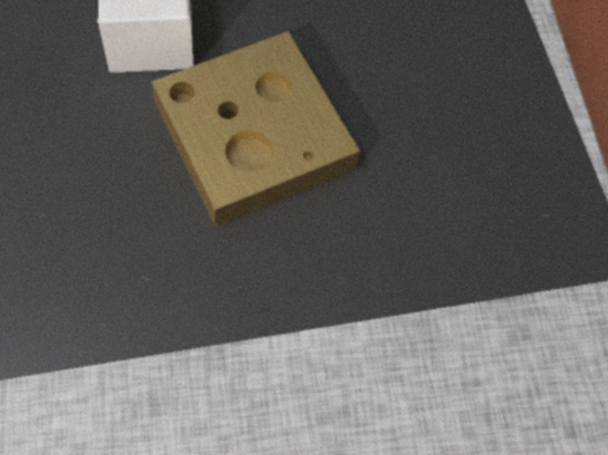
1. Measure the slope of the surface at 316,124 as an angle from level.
roughly 0 deg
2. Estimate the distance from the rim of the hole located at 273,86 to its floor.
roughly 0.3 in
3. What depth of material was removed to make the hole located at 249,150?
roughly 0.3 in
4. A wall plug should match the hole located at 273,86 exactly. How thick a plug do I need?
roughly 0.8 in
